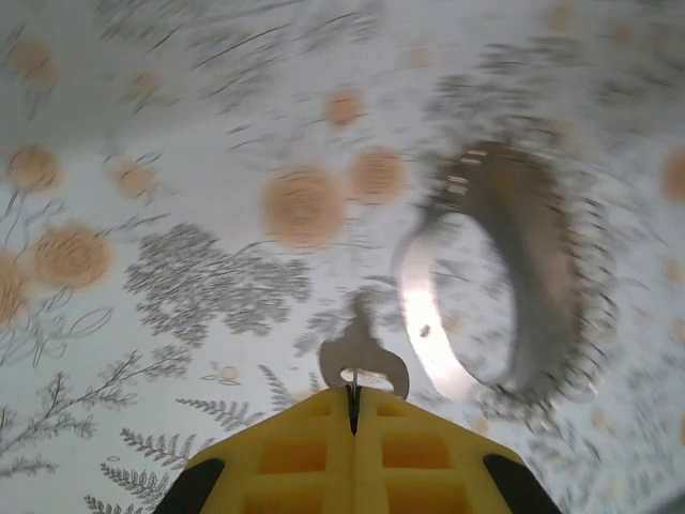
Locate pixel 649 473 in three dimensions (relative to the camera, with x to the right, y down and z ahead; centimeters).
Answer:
(23.6, 16.8, 32.2)

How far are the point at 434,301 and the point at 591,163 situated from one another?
0.132 meters

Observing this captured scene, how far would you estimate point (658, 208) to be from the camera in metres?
0.279

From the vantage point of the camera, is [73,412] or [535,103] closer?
[73,412]

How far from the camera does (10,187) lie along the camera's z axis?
0.565 feet

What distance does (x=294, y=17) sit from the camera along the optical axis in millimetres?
193

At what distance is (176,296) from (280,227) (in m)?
0.060

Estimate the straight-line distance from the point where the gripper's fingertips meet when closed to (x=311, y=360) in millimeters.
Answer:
134

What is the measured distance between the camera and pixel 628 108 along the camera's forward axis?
10.12 inches

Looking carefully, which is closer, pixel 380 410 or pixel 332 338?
pixel 380 410

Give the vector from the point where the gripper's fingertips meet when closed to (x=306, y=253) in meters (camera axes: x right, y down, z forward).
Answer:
(-0.022, -0.037, 0.120)

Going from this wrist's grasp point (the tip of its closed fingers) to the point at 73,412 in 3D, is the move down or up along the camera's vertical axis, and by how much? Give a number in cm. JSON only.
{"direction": "down", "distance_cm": 3.9}

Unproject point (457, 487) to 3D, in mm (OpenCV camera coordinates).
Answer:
(16, 33, 59)

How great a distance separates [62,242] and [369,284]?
0.146m

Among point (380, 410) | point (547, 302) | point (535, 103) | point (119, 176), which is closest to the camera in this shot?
point (380, 410)

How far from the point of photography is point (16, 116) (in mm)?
169

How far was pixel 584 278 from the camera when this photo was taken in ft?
0.886

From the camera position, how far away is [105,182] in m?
0.182

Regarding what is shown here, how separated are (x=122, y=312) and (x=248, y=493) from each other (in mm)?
162

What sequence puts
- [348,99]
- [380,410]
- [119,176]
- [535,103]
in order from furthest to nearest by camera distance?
[535,103], [348,99], [119,176], [380,410]

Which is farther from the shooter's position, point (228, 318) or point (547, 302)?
point (547, 302)

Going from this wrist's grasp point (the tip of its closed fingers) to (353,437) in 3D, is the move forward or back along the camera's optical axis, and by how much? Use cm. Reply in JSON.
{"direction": "back", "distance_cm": 2.4}

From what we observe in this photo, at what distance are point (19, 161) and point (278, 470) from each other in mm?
176

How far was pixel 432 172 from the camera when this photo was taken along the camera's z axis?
226 mm

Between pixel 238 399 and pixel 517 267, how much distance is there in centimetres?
17.8

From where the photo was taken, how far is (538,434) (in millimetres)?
281

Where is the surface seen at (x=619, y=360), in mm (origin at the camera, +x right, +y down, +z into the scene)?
(193, 72, 292)
